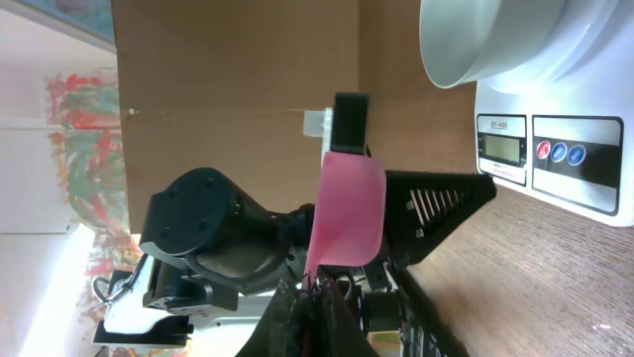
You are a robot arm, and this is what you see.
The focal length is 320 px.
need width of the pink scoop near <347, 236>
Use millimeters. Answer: 24 mm
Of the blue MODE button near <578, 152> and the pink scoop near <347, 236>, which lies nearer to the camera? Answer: The pink scoop
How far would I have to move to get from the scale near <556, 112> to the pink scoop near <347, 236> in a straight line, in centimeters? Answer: 19.1 cm
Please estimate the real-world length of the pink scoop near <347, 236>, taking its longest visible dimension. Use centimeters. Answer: 3.8 cm
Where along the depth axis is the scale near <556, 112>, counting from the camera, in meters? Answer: 0.210 m
